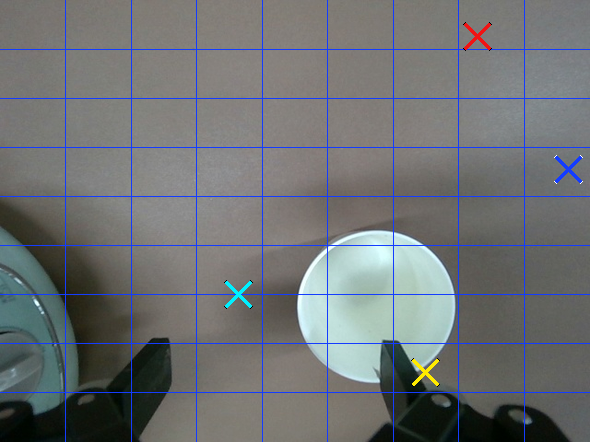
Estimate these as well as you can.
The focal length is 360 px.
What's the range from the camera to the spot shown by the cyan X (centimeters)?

26.2

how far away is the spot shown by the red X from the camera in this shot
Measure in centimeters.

23.8

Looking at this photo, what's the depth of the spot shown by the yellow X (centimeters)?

26.2

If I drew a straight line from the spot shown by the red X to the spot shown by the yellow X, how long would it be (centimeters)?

23.9

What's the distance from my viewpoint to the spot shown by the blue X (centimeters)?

24.4

